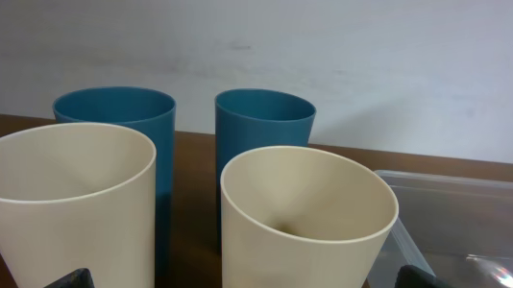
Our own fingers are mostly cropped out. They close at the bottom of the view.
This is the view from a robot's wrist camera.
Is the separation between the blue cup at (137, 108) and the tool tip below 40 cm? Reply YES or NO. YES
